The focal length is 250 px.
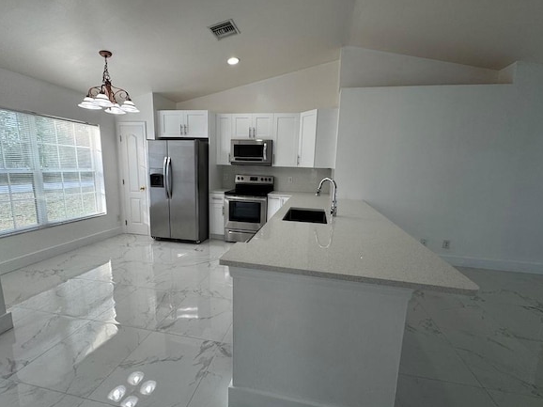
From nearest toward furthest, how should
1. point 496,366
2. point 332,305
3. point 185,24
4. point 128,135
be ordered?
point 332,305, point 496,366, point 185,24, point 128,135

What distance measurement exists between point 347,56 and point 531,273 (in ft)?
12.3

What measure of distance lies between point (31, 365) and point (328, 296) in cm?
202

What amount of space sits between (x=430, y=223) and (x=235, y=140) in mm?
3158

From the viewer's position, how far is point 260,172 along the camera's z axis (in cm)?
460

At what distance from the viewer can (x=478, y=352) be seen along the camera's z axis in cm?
185

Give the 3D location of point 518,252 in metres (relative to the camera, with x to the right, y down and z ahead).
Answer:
(3.23, 0.64, 3.29)

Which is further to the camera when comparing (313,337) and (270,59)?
(270,59)

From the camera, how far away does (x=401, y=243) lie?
1549 mm

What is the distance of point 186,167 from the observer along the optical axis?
3.98 m

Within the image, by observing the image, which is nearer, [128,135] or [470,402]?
[470,402]

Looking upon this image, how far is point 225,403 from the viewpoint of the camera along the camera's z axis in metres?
1.40

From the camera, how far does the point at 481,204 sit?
10.7ft

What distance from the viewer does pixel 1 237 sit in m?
2.85

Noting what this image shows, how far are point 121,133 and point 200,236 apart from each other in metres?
2.30

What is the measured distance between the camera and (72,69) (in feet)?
9.94

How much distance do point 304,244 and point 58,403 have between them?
1654 millimetres

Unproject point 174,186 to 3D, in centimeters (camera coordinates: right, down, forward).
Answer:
(-161, -28, 407)

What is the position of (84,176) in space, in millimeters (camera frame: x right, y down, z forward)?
(-3009, -433, 3928)

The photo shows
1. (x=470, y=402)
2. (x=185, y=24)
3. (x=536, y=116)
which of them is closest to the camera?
(x=470, y=402)

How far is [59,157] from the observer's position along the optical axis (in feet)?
11.6

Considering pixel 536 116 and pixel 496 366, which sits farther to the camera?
pixel 536 116

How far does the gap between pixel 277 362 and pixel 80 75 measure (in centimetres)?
404
